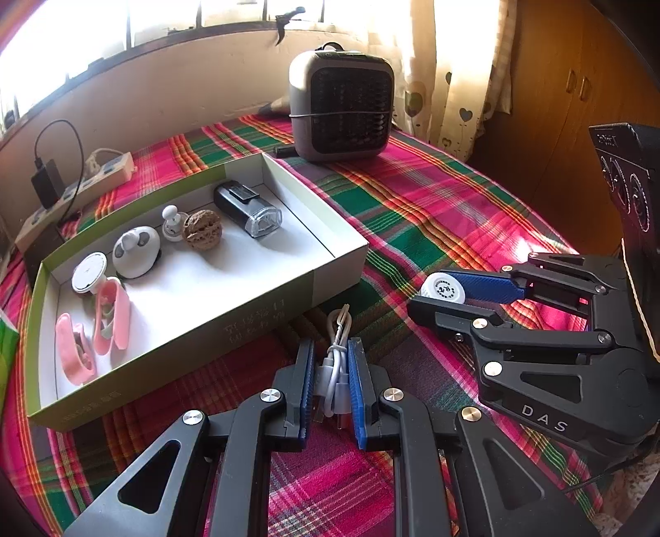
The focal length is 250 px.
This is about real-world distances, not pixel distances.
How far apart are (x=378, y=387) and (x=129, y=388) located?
121 mm

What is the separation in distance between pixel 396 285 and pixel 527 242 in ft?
0.602

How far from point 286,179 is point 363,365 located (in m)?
0.153

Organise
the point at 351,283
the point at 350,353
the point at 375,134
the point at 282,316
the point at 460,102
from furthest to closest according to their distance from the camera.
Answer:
the point at 460,102 → the point at 375,134 → the point at 351,283 → the point at 282,316 → the point at 350,353

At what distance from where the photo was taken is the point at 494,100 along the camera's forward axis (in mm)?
587

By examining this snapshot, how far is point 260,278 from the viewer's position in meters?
0.161

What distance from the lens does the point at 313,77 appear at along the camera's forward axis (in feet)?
0.605

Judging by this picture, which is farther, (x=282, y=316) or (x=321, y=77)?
(x=321, y=77)

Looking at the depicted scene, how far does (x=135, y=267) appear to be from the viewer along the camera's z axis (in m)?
0.148

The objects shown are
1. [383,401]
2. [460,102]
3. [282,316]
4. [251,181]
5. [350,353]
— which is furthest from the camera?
[460,102]

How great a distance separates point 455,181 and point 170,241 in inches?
12.54

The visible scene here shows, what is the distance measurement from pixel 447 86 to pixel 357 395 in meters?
0.862

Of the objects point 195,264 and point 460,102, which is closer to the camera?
point 195,264

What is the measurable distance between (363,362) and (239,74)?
0.558 metres

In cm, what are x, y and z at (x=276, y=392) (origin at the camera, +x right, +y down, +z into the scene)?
(-1.8, 3.7, 7.8)

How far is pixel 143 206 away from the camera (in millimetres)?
165

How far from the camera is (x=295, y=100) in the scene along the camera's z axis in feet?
0.684

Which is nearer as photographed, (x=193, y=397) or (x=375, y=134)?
(x=193, y=397)

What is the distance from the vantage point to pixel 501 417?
108 millimetres

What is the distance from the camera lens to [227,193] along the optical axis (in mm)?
184

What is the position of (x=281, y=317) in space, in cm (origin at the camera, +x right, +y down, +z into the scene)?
(-2.6, 1.9, 13.4)

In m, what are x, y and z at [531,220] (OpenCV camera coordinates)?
(0.263, -0.078, 0.248)

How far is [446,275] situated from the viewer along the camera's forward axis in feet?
0.470
